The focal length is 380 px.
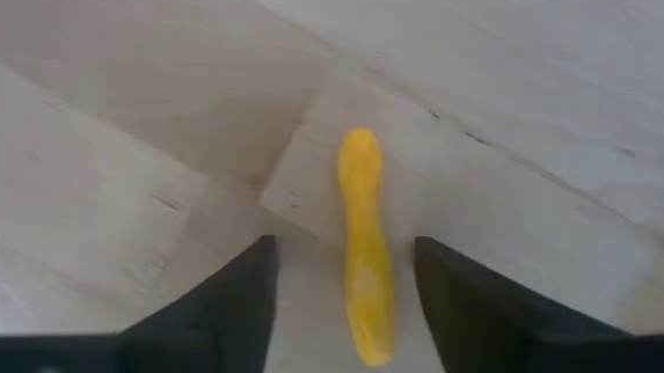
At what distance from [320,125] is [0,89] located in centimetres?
8.5

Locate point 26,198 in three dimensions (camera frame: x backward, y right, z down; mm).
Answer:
(-100, -85, 3)

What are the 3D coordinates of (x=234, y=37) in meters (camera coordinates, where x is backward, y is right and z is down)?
(-0.094, -0.024, -0.037)

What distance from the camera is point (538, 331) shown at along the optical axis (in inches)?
2.31

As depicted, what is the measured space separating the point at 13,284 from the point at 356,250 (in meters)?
0.100

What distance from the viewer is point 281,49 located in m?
0.094

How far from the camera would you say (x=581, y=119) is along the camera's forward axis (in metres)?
0.098

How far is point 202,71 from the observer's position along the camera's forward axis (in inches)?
3.74

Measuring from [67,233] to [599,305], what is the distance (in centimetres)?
15.0

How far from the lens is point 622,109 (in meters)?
0.098

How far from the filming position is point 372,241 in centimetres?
9.8

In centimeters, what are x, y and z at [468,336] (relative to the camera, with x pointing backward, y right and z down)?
(-7.8, 2.8, 3.1)

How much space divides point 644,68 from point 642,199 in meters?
0.034

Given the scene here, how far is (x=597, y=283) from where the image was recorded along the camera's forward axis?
105mm

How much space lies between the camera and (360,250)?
98 mm

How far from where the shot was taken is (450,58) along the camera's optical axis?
0.312ft

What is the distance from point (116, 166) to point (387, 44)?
78 millimetres

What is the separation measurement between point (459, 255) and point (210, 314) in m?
0.058
